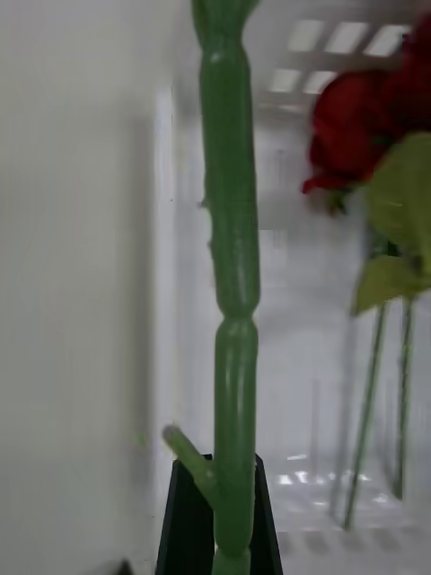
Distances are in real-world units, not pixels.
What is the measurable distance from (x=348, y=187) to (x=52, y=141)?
0.214 meters

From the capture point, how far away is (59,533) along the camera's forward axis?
0.262 meters

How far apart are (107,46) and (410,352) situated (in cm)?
32.8

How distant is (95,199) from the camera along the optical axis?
10.29 inches

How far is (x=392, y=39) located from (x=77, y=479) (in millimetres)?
359

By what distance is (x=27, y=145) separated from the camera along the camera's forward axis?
0.257 meters

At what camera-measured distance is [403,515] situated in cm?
26.8

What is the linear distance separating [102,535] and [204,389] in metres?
0.135

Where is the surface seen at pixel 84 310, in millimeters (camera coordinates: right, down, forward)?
(-93, 16, 262)

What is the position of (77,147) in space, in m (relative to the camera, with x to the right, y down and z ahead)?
(-0.099, -0.104, 0.260)

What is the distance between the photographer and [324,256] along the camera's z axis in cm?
26.6

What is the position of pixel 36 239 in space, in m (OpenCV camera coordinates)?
(-0.128, -0.036, 0.258)

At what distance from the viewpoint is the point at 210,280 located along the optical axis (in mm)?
266

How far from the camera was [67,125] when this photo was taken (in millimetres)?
259

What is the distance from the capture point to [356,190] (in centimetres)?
26.6

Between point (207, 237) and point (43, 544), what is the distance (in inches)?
10.25

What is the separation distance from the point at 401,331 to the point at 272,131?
0.596ft

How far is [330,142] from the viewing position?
0.226 metres
